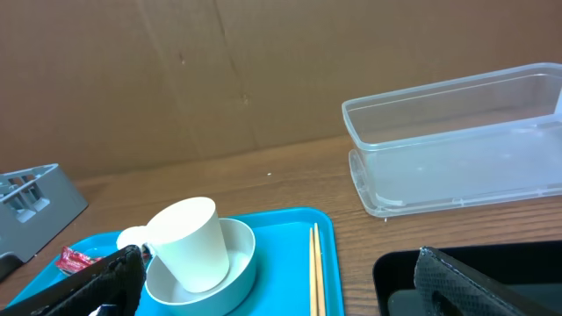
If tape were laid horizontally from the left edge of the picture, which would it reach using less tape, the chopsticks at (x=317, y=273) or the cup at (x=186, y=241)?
The cup.

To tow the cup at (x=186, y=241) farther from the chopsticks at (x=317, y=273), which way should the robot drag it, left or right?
Left.

